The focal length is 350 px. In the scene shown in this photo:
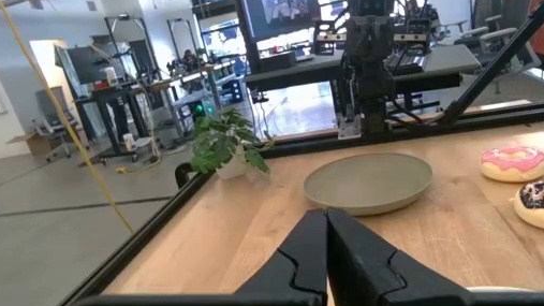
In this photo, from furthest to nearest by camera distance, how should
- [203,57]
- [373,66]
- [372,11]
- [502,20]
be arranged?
[203,57] > [502,20] > [373,66] > [372,11]

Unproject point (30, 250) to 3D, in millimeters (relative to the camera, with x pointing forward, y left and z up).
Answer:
(2538, 1720, -697)

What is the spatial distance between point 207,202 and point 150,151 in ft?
12.526

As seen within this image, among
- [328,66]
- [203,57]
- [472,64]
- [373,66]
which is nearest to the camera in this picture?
[373,66]

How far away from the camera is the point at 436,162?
56.1 centimetres

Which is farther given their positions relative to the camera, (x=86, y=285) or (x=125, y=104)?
(x=125, y=104)

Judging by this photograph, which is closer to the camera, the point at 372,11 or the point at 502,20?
the point at 372,11

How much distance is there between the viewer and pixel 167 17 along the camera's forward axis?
16.387 ft

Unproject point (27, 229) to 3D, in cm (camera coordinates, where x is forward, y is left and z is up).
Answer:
(292.2, 200.4, -62.6)

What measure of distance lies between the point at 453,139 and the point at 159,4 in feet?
16.768

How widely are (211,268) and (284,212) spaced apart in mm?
143

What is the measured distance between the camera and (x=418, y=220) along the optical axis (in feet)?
1.375

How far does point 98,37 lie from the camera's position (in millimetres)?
4763

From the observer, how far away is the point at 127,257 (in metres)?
0.492

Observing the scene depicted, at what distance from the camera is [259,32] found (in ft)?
3.882

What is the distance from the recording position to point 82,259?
88.55 inches

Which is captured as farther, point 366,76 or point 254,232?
point 366,76

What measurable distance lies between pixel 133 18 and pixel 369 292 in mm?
5342

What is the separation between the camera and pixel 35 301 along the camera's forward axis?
6.340 ft

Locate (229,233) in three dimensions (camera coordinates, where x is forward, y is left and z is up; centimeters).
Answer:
(50.1, 6.1, -11.5)

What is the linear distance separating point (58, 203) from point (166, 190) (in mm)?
1159

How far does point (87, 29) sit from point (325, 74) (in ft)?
15.727

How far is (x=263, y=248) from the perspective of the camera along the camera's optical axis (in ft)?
1.458
